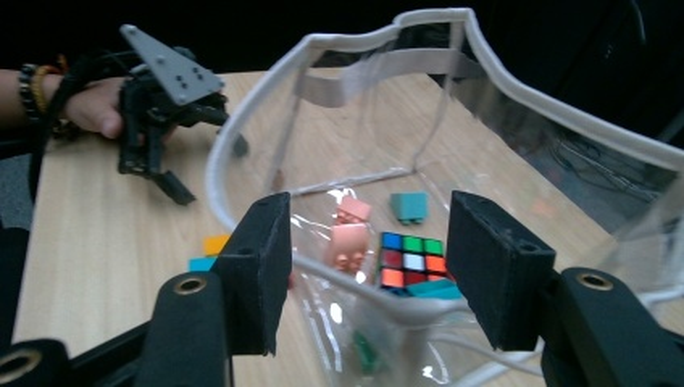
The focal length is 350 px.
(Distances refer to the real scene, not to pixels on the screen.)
From the spot at 231,302 to the spot at 592,229 it is 0.49 m.
Between the spot at 592,229 and the spot at 355,233, the one that comes first in depth is the spot at 355,233.
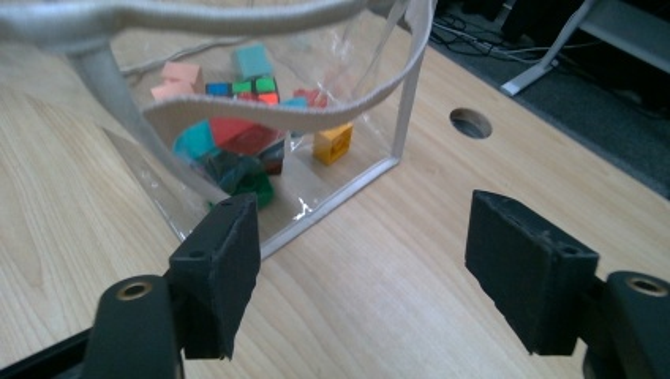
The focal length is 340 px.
From the spot at 485,106 to the spot at 372,172 it is 0.19 m.
Between the spot at 372,172 and the spot at 536,51, the one that comes first in depth is the spot at 372,172.
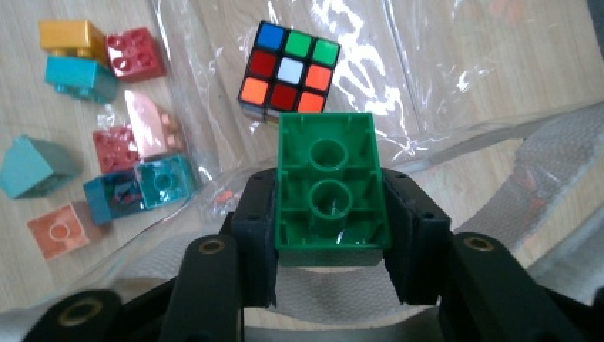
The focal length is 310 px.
From the spot at 520,299 to the spot at 570,224 it is 0.32 m.
Between the spot at 520,299 and the spot at 60,241, the one that comes first in depth is the spot at 520,299.
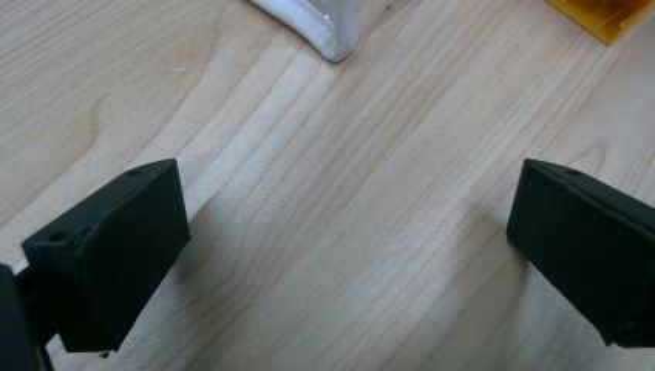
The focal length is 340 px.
From the spot at 359,300 to the spot at 640,176 it is 0.10 m.
Between the spot at 530,23 and the spot at 640,176, the one that comes first in depth is the spot at 640,176.
